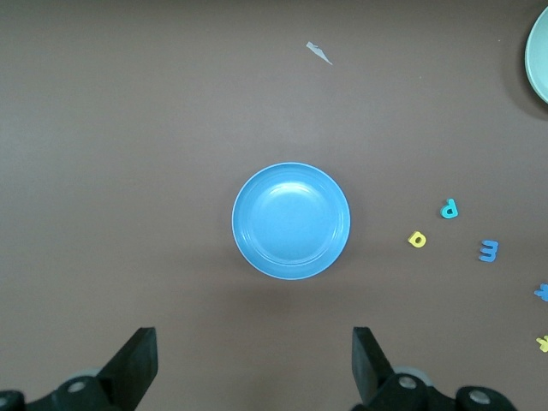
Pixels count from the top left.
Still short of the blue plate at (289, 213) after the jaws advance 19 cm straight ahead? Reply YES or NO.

YES.

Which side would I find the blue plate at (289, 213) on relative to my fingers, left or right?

Right for the blue plate at (289, 213).

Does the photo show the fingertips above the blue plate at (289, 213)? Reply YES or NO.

NO.

